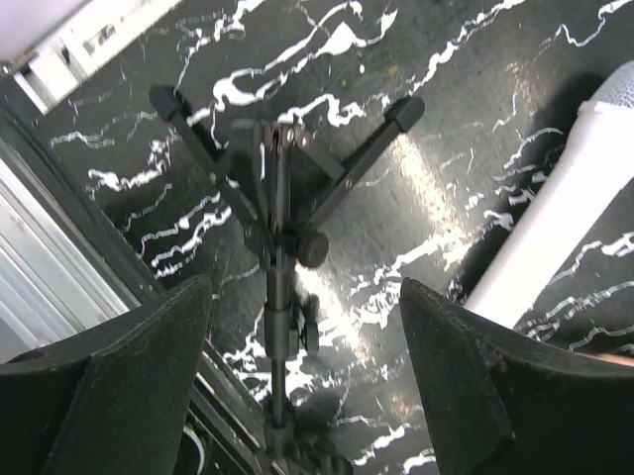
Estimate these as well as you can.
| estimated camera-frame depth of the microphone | 0.216 meters |
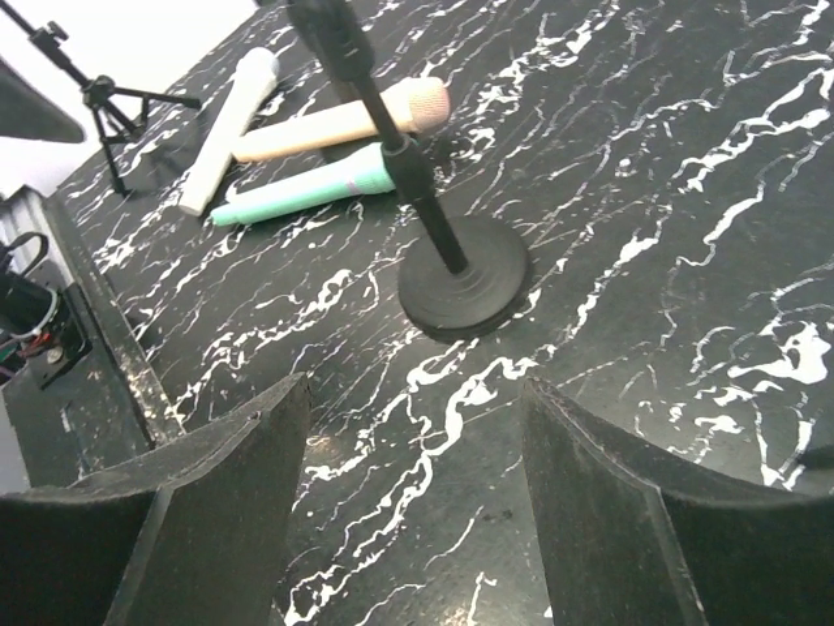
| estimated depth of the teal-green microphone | 0.469 meters |
